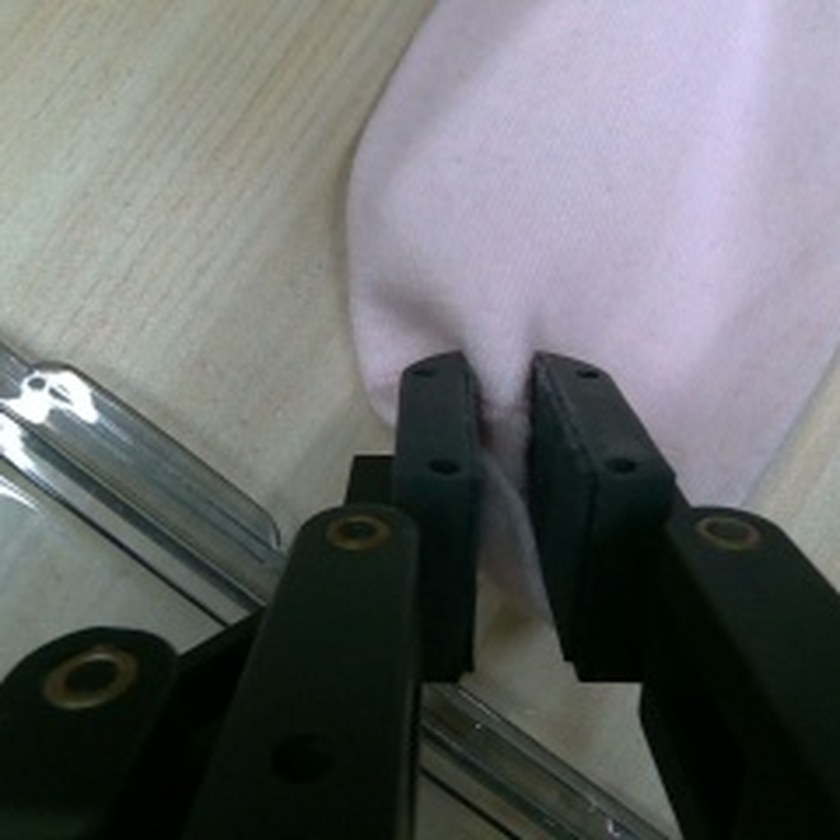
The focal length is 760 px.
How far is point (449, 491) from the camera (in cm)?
7.4
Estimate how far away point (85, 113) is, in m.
0.116
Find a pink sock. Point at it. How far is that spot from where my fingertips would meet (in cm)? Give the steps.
Where the fingertips would meet: at (515, 433), depth ≈ 11.2 cm
Pink sock: at (642, 166), depth ≈ 10.3 cm
Ahead = object depth − fingertip depth = 10.3 − 11.2 = -0.9 cm
Right of the fingertips ≈ 1.7 cm
Down from the fingertips ≈ -3.7 cm
Straight-line distance = √(ahead² + right² + down²) = √((-0.9)² + 1.7² + (-3.7)²) = 4.2 cm
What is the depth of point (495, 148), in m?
0.102
